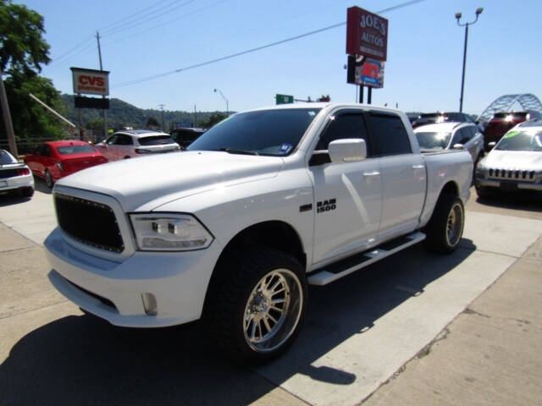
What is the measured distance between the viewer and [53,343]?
9.78 feet

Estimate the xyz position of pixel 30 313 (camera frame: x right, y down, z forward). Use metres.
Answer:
(-2.25, 1.03, 3.49)

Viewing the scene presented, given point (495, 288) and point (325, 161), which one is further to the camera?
point (495, 288)

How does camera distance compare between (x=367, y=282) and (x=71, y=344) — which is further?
(x=367, y=282)

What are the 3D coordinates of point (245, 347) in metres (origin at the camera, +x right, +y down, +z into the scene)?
(-0.17, 0.94, 2.45)

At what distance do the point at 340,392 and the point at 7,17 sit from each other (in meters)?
37.8

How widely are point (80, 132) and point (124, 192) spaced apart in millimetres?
30680

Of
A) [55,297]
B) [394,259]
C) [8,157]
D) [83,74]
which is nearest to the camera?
[55,297]

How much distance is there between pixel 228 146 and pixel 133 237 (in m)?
1.53

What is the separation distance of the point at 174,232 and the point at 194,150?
169cm

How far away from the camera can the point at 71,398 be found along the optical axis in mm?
2330

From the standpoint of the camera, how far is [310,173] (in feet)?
9.61

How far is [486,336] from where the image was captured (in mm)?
3004

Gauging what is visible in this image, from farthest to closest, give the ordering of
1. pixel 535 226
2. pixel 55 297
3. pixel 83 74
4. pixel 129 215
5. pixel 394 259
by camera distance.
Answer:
1. pixel 83 74
2. pixel 535 226
3. pixel 394 259
4. pixel 55 297
5. pixel 129 215

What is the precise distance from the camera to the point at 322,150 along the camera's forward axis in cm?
316

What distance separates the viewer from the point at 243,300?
7.73ft

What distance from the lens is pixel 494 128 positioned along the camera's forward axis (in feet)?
57.5

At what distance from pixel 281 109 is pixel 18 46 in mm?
34924

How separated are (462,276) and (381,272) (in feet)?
2.93

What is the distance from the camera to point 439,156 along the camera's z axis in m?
4.68

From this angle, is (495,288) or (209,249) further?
(495,288)

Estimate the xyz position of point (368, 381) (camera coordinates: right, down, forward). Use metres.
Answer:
(0.64, 1.18, 2.46)

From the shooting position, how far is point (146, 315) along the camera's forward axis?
86.2 inches
